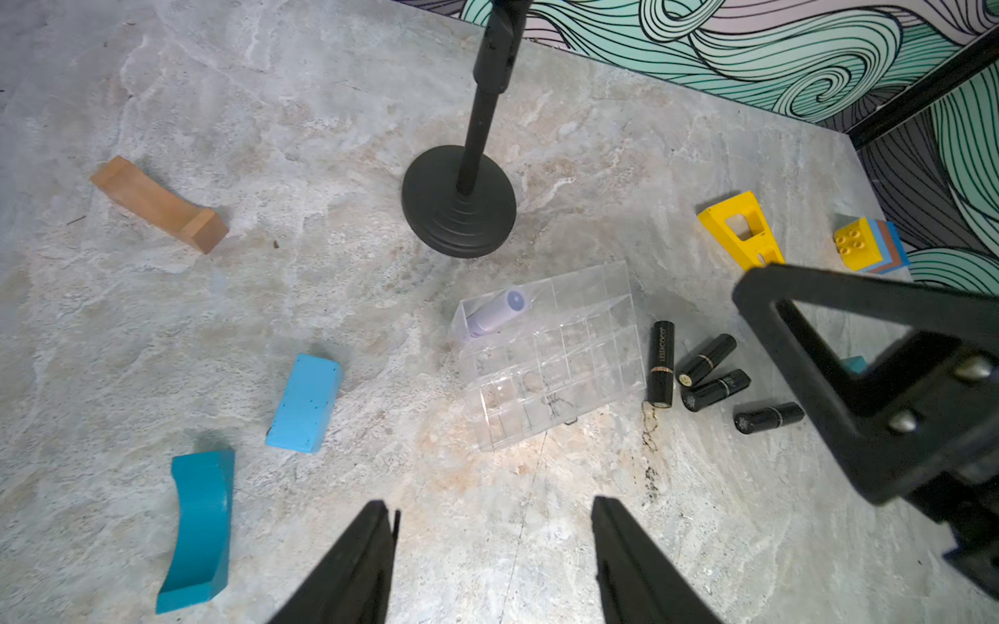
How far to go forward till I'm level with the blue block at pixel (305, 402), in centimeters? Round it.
Approximately 12 centimeters.
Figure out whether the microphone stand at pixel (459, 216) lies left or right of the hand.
Hmm, left.
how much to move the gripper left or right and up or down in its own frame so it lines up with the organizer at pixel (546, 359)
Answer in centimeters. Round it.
Go 5 centimeters right and 9 centimeters down.
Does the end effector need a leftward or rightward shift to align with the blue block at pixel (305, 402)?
Hmm, left.
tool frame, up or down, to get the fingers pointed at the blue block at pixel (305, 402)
Move the gripper down.
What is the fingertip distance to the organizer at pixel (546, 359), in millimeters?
231 millimeters from the fingertips.
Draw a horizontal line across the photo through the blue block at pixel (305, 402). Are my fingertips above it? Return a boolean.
False.
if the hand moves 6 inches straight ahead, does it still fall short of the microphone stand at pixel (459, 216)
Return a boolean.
true
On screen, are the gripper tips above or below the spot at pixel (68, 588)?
The gripper tips appear above the spot at pixel (68, 588) in the photo.
